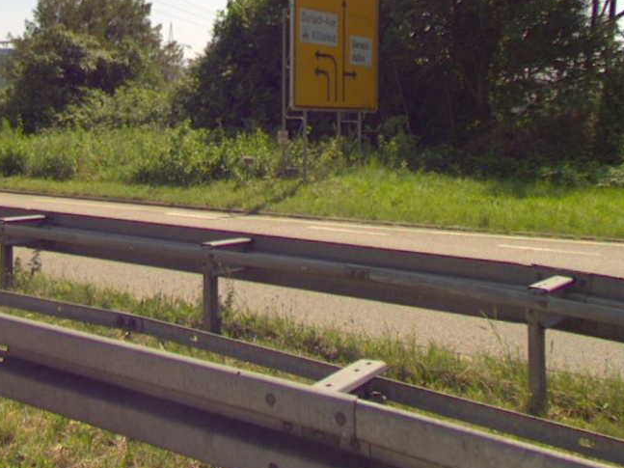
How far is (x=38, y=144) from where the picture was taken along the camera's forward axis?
88.9 feet

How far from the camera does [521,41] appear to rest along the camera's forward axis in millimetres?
28474

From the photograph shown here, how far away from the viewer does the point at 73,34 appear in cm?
3590

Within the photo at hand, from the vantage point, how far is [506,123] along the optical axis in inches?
963

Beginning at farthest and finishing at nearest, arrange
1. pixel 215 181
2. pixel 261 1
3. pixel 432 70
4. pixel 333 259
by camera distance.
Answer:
pixel 261 1 > pixel 432 70 > pixel 215 181 > pixel 333 259

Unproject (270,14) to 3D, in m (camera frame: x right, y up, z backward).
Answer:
(-1.19, 6.17, -27.91)

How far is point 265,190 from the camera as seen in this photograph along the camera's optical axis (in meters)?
19.0

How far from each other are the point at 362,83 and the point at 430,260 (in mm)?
9749

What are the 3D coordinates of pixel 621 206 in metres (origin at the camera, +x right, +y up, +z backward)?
(5.34, 0.56, -18.57)

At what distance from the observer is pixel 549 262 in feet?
40.0

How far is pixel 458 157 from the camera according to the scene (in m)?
23.5

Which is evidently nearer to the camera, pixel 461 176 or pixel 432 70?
pixel 461 176

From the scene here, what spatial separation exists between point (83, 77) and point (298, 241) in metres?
21.9

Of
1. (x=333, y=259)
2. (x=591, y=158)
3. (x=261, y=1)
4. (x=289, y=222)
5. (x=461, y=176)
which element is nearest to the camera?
(x=333, y=259)

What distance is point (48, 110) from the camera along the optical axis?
31841mm

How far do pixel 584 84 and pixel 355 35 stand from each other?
21.9ft

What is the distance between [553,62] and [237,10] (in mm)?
9505

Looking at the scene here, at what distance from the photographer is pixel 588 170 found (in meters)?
22.2

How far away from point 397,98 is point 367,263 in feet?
52.6

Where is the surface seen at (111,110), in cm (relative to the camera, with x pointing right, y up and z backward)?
(-659, 391, -3119)

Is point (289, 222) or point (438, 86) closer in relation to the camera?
point (289, 222)

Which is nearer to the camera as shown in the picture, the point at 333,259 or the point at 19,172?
the point at 333,259

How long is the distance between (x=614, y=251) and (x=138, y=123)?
18871 mm
